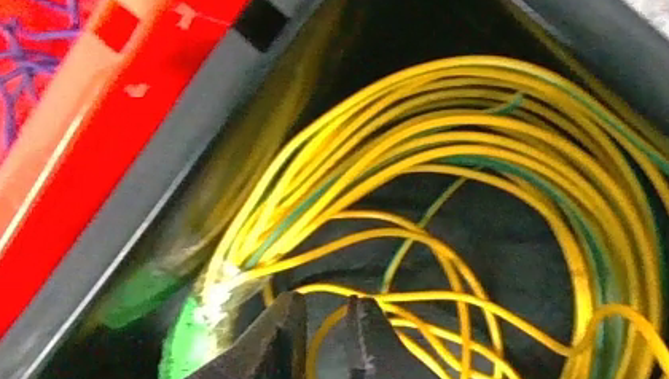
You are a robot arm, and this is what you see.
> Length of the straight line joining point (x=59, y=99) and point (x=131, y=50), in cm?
approx 1.6 centimeters
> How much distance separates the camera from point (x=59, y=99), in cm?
About 11.8 centimeters.
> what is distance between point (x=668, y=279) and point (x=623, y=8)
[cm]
Approximately 7.3 centimeters.
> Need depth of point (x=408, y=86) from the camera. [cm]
The depth is 13.8 centimeters.
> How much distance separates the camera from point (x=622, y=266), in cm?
Estimated at 14.3 centimeters.
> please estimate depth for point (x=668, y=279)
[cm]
About 14.4 centimeters.
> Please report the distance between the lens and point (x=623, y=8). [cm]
Point (x=623, y=8) sits about 9.6 centimeters away.
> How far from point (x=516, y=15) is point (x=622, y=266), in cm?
About 6.7 centimeters apart.
